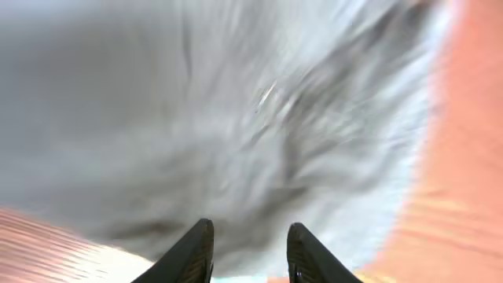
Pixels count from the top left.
**Question:** So how far away from us is the grey cloth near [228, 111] in this picture, in centimetres? Roughly is fine. Tell me briefly.
**Answer:** Around 23 centimetres.

**Question:** Are you pointing at the grey cloth closely enough that the miss is under 4 centimetres? Return a boolean.
**Answer:** true

